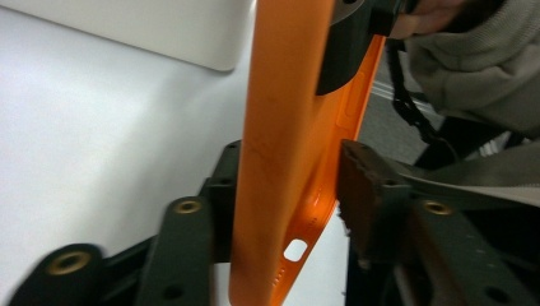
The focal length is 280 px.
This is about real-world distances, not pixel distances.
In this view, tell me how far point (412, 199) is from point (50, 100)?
27.5cm

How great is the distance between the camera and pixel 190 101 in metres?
0.255

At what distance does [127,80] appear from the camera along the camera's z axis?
254 millimetres

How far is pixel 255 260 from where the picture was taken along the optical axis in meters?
0.073

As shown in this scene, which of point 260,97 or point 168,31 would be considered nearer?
point 260,97

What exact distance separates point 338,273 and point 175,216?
167 mm

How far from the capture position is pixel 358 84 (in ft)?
0.415

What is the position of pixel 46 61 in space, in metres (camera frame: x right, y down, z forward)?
(-0.202, -0.083, 0.248)

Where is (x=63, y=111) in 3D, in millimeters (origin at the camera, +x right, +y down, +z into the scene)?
(-170, -34, 225)

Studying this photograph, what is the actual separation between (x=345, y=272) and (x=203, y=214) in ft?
0.551

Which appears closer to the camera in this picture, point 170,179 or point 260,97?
point 260,97

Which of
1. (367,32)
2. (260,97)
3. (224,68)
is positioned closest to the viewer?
(260,97)

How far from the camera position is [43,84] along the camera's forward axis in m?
0.235

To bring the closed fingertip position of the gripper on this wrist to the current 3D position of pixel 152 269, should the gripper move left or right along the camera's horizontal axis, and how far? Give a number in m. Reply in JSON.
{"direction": "left", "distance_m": 0.032}

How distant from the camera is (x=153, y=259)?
55mm

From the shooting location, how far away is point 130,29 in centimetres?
25.5

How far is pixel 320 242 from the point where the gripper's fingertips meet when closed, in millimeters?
117

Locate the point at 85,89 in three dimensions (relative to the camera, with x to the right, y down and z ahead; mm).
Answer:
(-161, -56, 240)

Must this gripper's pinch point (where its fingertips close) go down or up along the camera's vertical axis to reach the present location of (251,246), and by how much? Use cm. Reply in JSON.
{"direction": "down", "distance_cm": 1.7}

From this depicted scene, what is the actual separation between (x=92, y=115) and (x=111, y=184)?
6.8cm

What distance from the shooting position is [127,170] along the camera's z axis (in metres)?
0.209

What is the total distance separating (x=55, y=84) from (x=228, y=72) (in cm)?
15.3

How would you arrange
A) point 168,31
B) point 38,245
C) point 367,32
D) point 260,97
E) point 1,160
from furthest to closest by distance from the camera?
1. point 168,31
2. point 1,160
3. point 38,245
4. point 367,32
5. point 260,97

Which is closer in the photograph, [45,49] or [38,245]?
[38,245]

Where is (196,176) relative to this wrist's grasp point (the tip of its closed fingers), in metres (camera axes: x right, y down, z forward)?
(-0.067, 0.011, 0.104)

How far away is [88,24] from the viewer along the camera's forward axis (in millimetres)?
261

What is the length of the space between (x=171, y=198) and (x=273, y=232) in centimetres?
15.6
